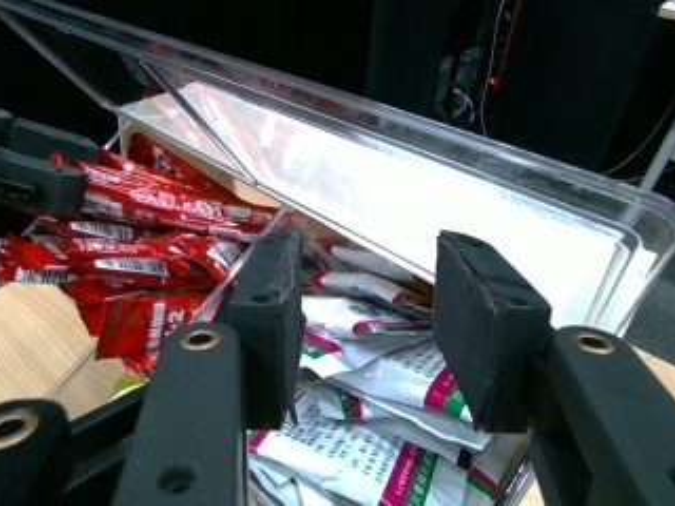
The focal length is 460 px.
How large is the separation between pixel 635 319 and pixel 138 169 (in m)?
1.479

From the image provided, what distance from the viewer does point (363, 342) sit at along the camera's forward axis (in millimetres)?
176

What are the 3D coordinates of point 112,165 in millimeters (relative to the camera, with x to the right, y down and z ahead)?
(-121, -47, 245)

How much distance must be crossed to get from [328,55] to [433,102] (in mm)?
370

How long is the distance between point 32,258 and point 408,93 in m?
1.388

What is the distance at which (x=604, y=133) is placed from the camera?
1.425 meters

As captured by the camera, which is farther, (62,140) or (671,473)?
(62,140)

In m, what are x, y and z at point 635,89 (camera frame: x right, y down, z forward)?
(0.852, -0.468, 1.308)

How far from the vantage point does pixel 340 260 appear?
21.4 cm

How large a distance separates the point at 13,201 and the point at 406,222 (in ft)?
0.569

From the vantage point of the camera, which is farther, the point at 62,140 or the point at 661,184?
the point at 661,184

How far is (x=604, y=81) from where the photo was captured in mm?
1388

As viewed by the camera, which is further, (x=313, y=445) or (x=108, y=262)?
(x=108, y=262)

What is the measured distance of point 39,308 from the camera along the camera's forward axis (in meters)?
0.477

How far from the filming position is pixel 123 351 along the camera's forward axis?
183mm

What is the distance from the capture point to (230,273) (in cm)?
19.6

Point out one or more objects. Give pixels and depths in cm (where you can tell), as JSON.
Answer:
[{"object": "white packets", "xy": [382, 388], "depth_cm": 16.9}, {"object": "red packet", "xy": [171, 199], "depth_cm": 23.6}, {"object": "raised lid", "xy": [414, 180]}]

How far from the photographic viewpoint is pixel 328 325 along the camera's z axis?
176mm
